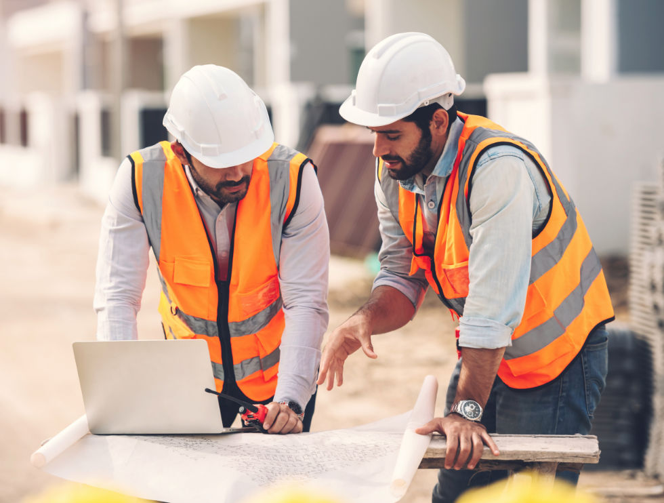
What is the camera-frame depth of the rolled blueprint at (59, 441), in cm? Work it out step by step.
Edges: (31, 463), (87, 422)
True size parallel to the image plane ≈ 16.8 cm
Size in the image = √((87 - 31)² + (463 - 422)²) = 69 px
Focal length ≈ 1670 px
Distance = focal length × true size / size in the image = 1670 × 16.8 / 69 = 406.6 cm
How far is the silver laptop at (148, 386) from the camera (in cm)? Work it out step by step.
Edges: (80, 387), (214, 385)
True size parallel to the image plane ≈ 33.8 cm
Size in the image = √((214 - 80)² + (387 - 385)²) = 134 px
Distance = focal length × true size / size in the image = 1670 × 33.8 / 134 = 421.2 cm
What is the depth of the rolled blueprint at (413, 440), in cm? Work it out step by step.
Edges: (436, 377), (395, 500)
True size parallel to the image plane ≈ 31.2 cm
Size in the image = √((436 - 395)² + (500 - 377)²) = 130 px
Distance = focal length × true size / size in the image = 1670 × 31.2 / 130 = 400.8 cm
